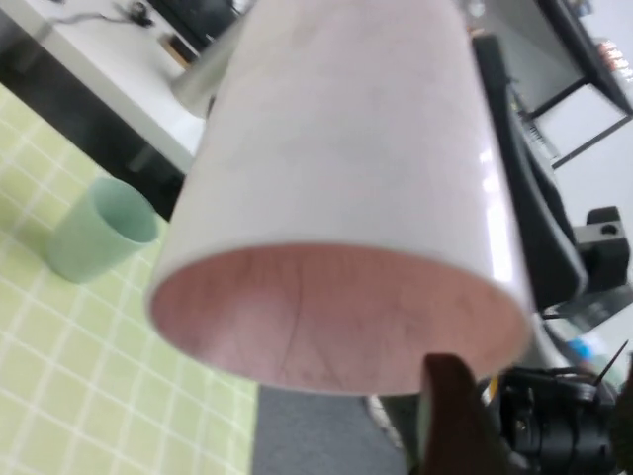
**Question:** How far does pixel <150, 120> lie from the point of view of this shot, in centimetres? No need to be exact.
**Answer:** 79cm.

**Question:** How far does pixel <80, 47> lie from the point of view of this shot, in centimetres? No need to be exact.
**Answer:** 76cm.

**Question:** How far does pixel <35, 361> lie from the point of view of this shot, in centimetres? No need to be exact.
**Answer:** 51cm.

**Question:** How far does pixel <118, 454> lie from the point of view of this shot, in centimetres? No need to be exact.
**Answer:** 52cm.

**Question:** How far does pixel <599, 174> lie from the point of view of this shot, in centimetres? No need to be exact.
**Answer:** 223cm.

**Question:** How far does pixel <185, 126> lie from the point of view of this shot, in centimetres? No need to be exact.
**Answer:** 86cm.

